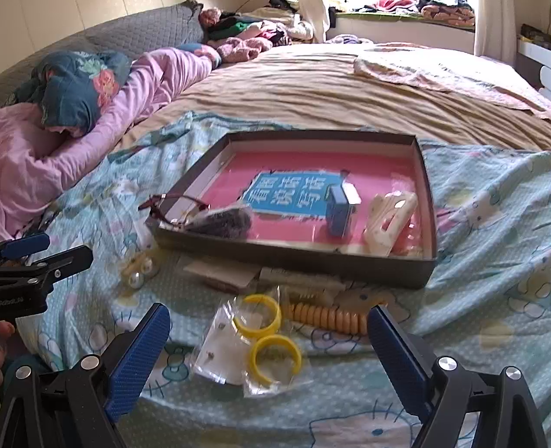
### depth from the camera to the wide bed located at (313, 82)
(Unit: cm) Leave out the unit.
71.9

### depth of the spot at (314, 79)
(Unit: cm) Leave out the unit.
74.1

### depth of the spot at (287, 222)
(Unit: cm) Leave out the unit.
29.2

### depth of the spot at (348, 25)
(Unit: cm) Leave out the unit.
207.4

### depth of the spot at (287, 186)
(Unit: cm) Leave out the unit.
33.7

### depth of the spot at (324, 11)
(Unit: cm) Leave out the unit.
184.9

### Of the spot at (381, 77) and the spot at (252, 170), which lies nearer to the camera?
spot at (252, 170)

